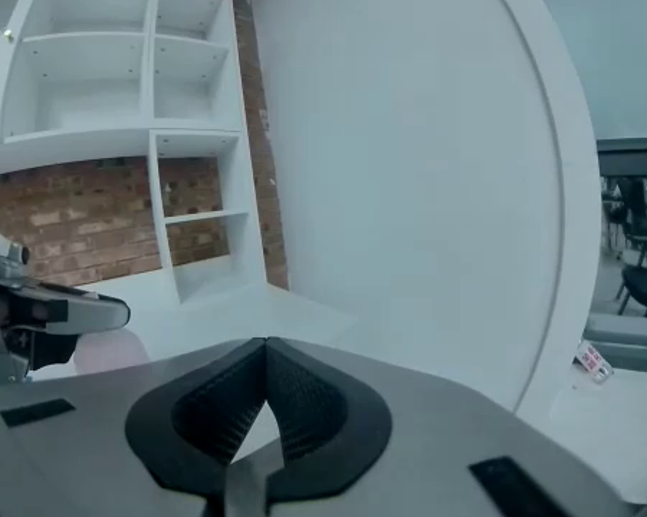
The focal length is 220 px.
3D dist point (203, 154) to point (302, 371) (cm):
82
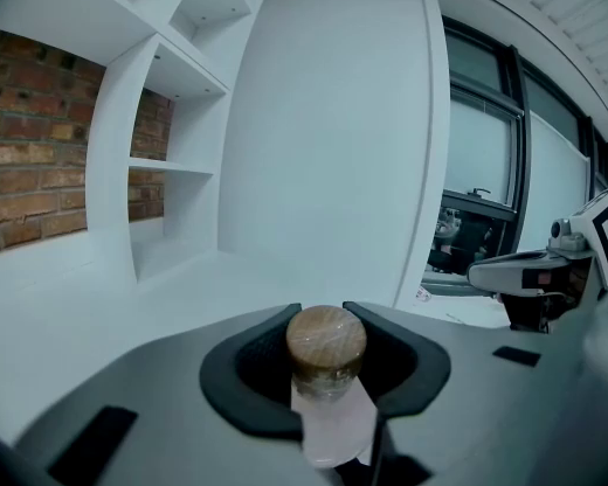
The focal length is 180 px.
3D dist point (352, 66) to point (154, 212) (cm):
103
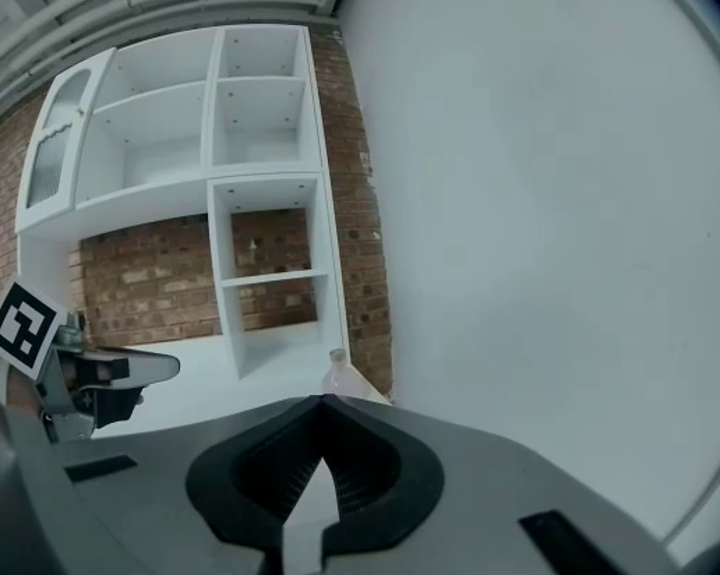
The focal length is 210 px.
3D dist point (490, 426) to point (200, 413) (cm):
68
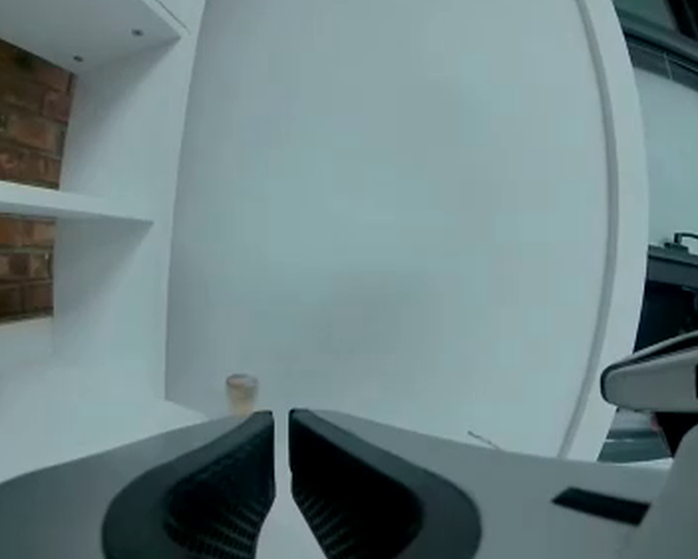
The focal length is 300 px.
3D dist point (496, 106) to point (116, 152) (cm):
67
